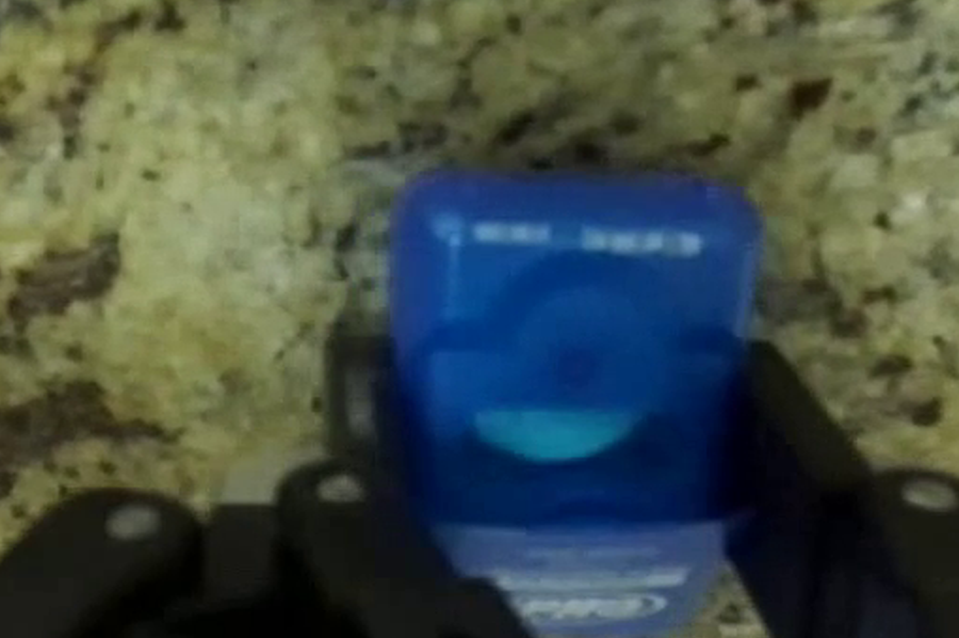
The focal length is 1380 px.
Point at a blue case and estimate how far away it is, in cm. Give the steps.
Position in the image: (577, 337)
Endpoints: (390, 393), (732, 413)
Size in pixels = √((732 − 390)² + (413 − 393)²) = 343 px
Physical size ≈ 3.8 cm
Distance = focal length × physical size ÷ size in pixels = 1380 × 3.8 ÷ 343 = 15.3 cm
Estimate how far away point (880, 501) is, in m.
0.127
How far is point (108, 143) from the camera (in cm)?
16.4
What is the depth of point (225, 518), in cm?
12.9
